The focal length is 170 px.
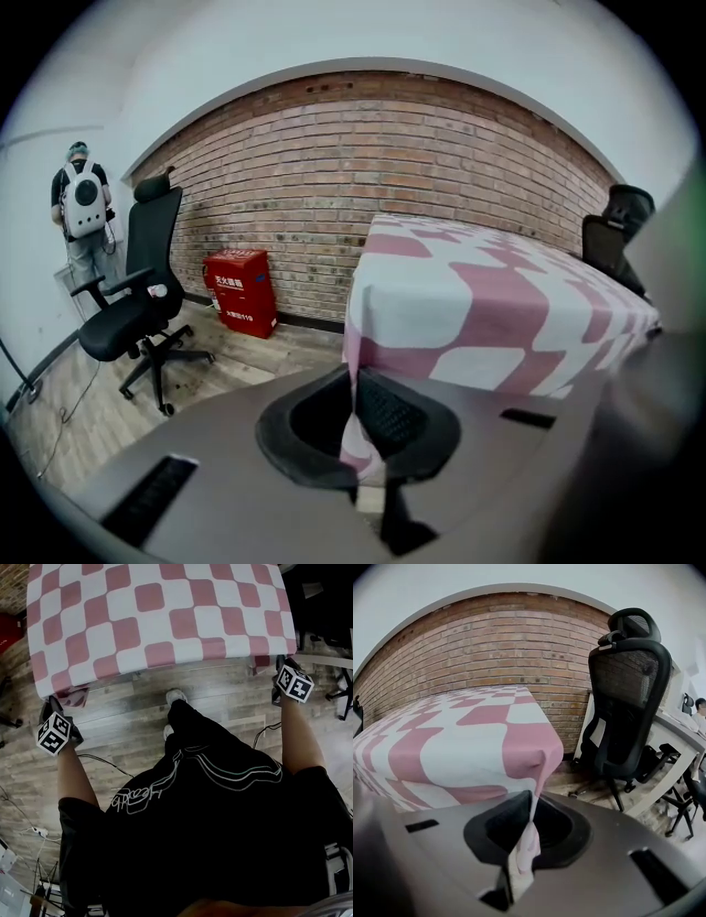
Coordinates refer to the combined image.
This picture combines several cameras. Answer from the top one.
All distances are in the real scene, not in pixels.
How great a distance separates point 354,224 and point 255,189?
0.591 metres

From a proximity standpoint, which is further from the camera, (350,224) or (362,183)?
(350,224)

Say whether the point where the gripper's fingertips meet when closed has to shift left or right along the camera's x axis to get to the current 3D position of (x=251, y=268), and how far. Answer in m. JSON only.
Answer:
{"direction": "left", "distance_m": 0.548}

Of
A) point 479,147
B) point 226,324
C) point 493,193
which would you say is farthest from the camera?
point 226,324

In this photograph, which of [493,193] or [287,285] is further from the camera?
[287,285]

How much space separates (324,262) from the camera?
0.907 m

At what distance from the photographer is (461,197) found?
25.68 inches

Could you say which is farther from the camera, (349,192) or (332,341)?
(332,341)

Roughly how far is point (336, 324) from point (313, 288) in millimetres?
280

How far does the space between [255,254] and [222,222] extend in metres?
0.379

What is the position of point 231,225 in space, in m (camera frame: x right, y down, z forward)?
(-0.761, -0.349, 0.890)

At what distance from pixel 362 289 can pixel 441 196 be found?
0.807 meters

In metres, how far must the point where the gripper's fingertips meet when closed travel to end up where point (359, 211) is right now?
0.760

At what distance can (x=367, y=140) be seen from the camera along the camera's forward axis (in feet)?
2.014

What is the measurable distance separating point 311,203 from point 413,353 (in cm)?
83.9

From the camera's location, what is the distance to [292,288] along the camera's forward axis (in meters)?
1.020

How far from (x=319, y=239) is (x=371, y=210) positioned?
30.3 centimetres

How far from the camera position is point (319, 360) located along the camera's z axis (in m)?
0.905

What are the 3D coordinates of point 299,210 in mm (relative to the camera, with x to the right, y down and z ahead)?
(-269, -364, 800)

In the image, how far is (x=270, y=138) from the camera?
25.45 inches

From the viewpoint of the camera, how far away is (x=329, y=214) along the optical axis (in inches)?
31.04

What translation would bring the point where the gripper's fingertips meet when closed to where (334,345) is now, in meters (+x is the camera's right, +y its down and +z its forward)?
(-0.115, 0.348, 0.894)

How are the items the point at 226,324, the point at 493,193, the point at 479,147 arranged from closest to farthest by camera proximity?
1. the point at 479,147
2. the point at 493,193
3. the point at 226,324

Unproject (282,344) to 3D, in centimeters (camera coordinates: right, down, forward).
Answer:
(-43.8, 40.0, 98.1)

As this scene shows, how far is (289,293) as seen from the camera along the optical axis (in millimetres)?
1040

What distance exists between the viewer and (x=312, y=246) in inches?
34.55

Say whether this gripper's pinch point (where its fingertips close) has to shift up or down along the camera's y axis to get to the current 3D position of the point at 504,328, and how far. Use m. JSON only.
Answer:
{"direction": "up", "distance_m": 0.019}
